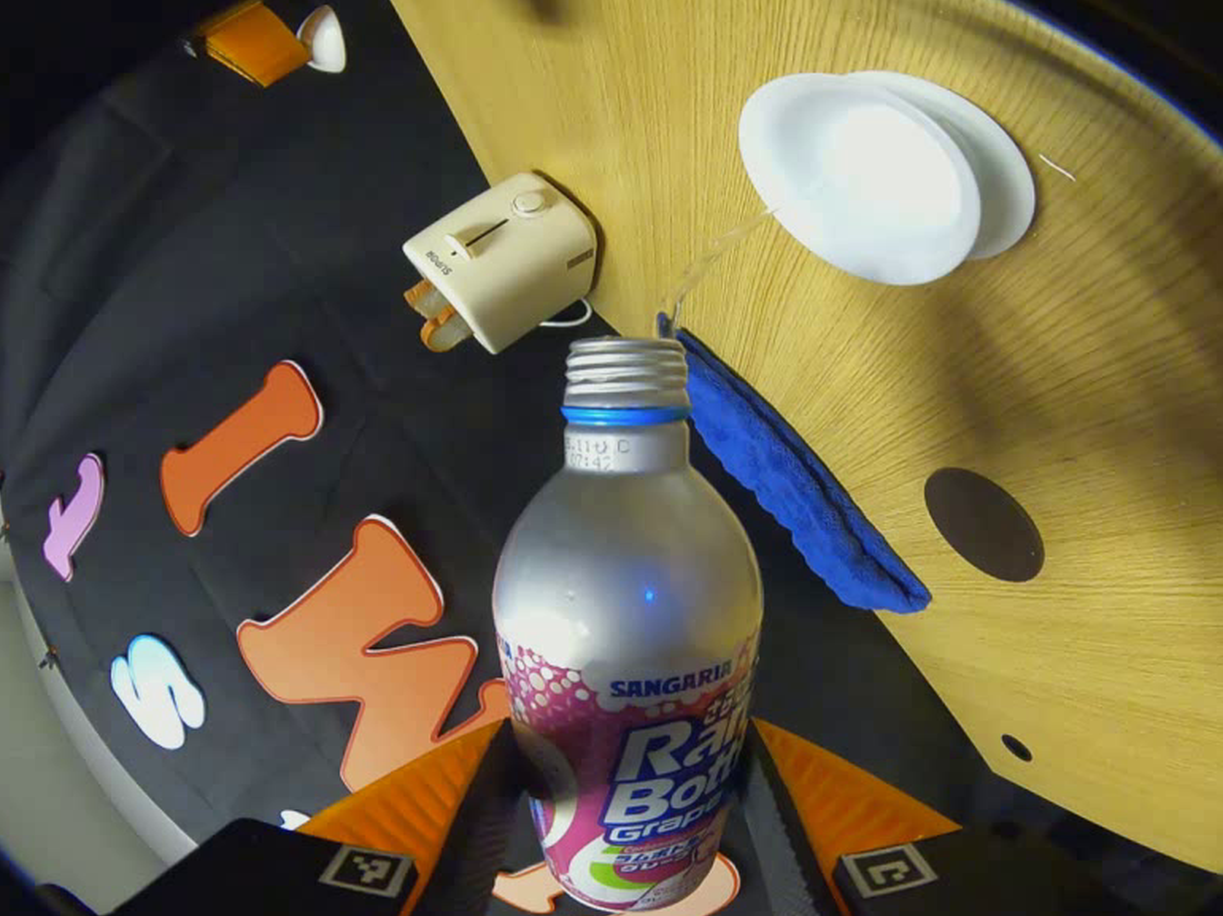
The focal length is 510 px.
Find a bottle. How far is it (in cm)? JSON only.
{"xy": [629, 575], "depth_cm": 8.6}
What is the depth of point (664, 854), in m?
0.103
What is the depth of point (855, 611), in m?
0.507
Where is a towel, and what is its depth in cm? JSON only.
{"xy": [756, 443], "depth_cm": 43.4}
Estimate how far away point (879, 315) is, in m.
0.218
